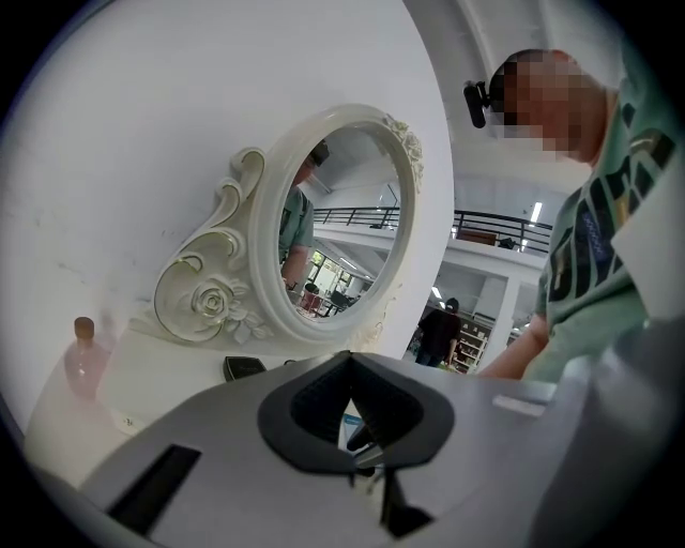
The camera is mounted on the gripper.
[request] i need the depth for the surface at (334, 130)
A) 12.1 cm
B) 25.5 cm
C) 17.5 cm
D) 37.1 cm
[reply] B
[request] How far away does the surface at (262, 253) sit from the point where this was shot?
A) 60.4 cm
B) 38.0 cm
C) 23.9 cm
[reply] C
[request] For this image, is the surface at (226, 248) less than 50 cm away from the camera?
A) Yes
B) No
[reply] A
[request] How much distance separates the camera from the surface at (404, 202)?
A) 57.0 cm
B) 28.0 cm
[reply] A
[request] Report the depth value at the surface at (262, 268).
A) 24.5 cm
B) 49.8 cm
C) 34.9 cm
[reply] A
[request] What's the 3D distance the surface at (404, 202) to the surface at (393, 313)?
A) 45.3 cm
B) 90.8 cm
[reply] A
